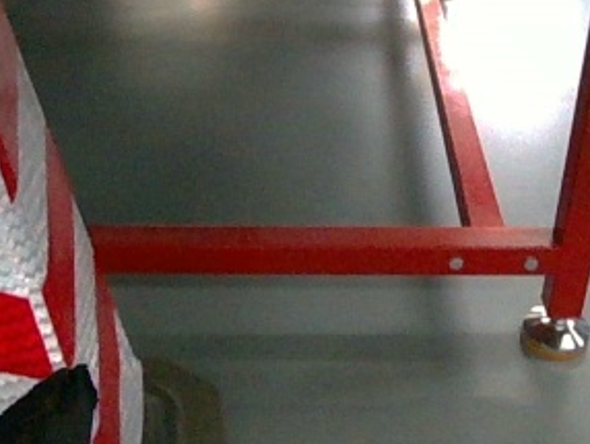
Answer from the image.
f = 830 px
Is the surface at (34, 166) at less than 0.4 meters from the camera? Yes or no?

No

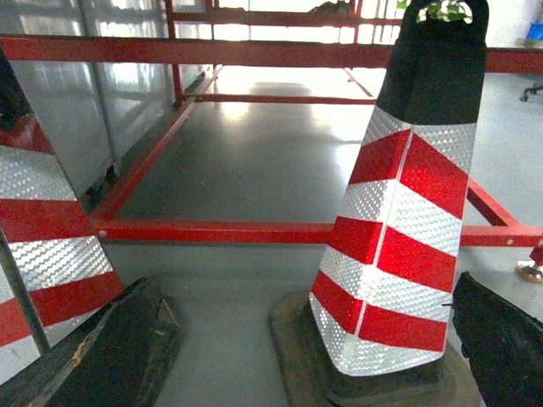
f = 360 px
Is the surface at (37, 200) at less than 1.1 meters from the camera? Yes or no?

Yes

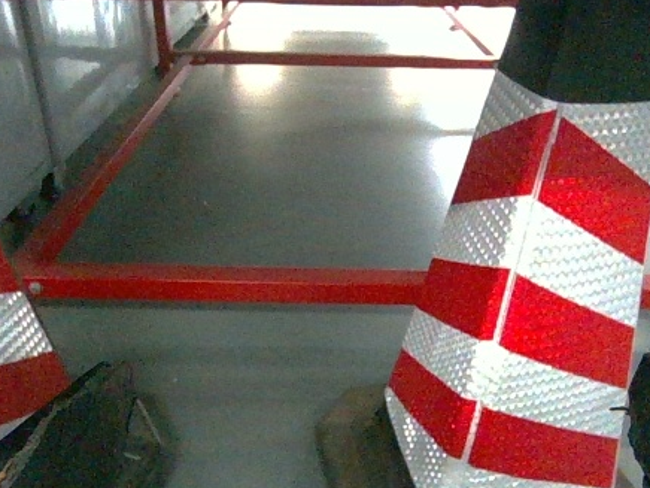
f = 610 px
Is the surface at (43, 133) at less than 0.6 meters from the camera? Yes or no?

No

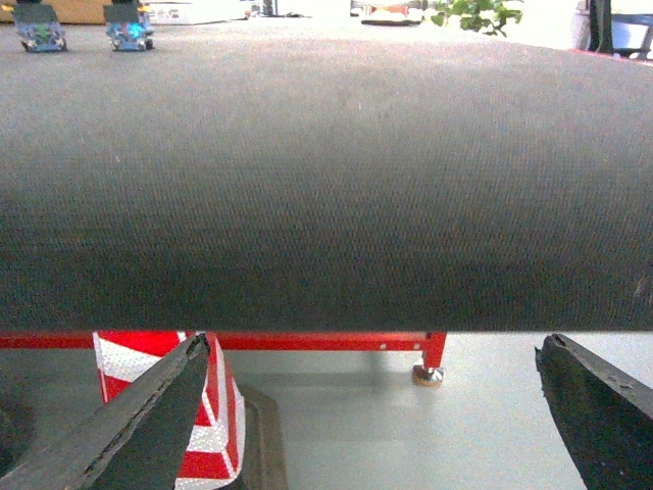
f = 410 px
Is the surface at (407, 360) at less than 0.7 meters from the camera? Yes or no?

No

